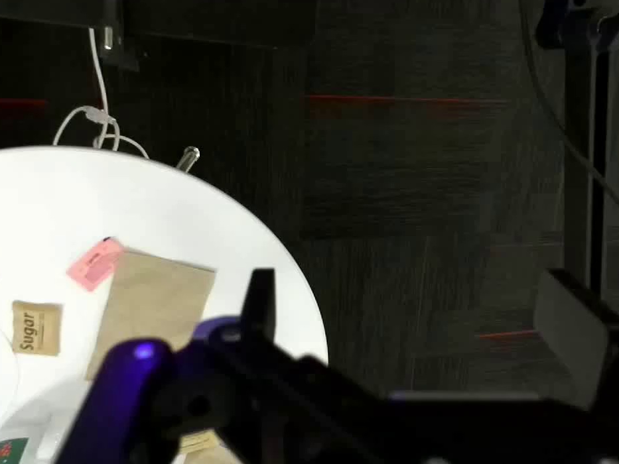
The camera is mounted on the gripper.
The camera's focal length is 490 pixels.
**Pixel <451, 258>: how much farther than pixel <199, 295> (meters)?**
1.00 metres

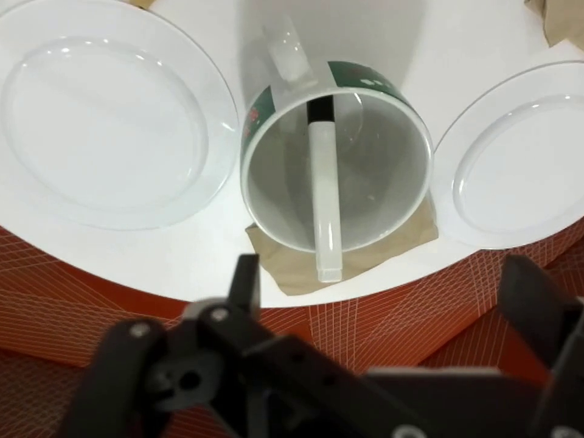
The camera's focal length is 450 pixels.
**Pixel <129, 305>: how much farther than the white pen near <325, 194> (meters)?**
0.53 metres

